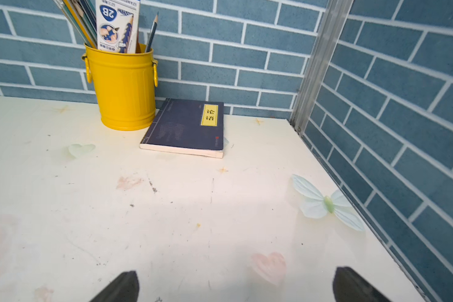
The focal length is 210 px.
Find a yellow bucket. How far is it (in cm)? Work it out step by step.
Location: (122, 74)
Edges: (115, 129), (121, 53)
Apparent span = √((121 - 115)² + (129 - 53)²) = 76 px
Actual span ≈ 11.7 cm
Depth = focal length · actual span / apparent span = 210 · 11.7 / 76 = 32.3 cm
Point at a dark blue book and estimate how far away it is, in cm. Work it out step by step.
Location: (185, 129)
Edges: (151, 124), (223, 130)
Apparent span = √((223 - 151)² + (130 - 124)²) = 72 px
Actual span ≈ 12.9 cm
Depth = focal length · actual span / apparent span = 210 · 12.9 / 72 = 37.6 cm
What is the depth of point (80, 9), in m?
0.28
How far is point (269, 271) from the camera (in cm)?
20.9
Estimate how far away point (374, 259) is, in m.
0.24
